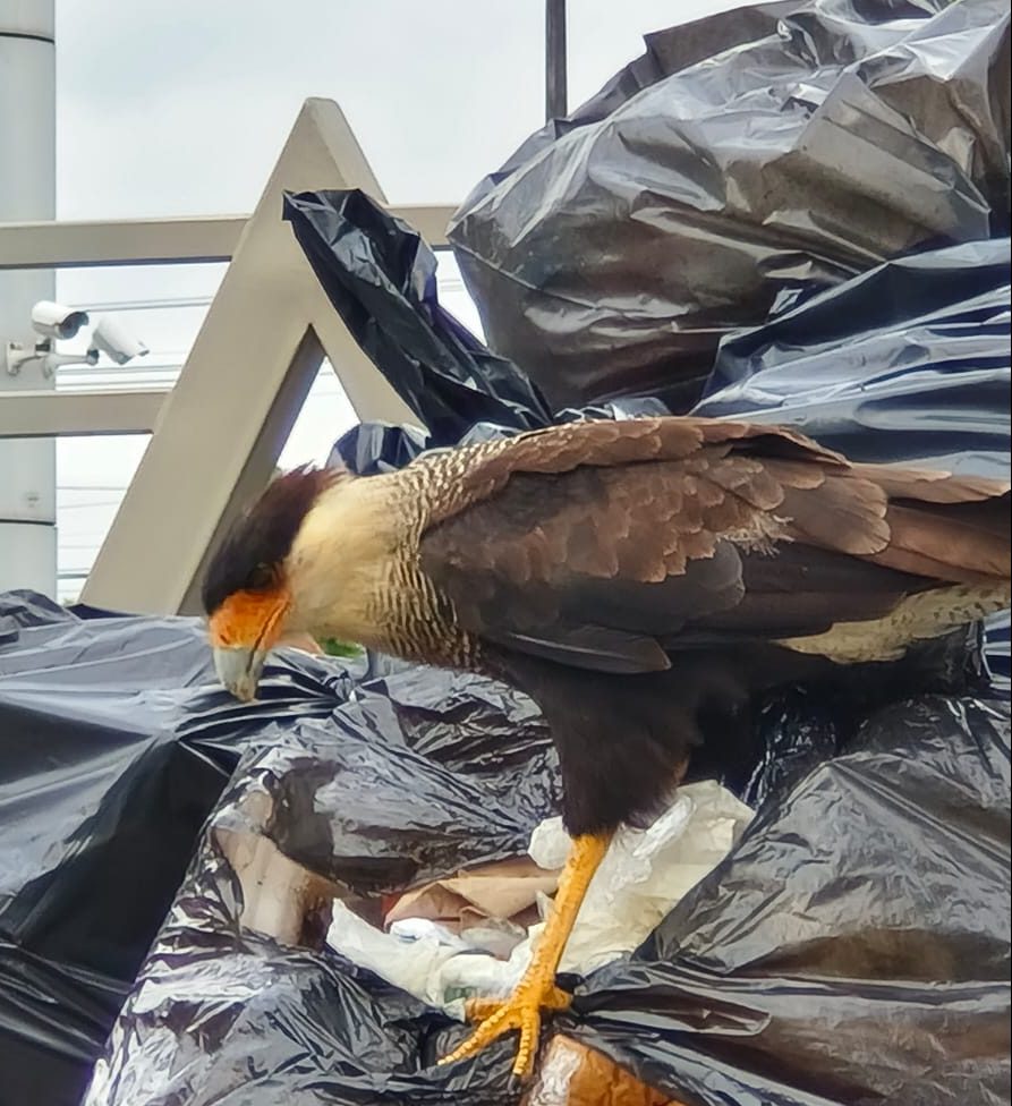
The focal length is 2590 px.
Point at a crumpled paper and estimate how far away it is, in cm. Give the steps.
Position in the image: (520, 883)
Edge pixels: (360, 964), (751, 815)
Size in pixels = sqrt((751 - 360)**2 + (964 - 815)**2) = 418 px
Real size ~ 23.4 cm
Depth = focal length * real size / size in pixels = 2590 * 23.4 / 418 = 145.0 cm
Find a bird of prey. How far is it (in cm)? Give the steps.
Position in the image: (611, 597)
Edge pixels: (209, 626), (1008, 563)
Size in pixels = sqrt((1008 - 209)**2 + (626 - 563)**2) = 801 px
Real size ~ 41.7 cm
Depth = focal length * real size / size in pixels = 2590 * 41.7 / 801 = 134.8 cm
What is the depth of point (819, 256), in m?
1.537
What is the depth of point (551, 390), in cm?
170.0
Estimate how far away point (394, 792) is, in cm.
152.9
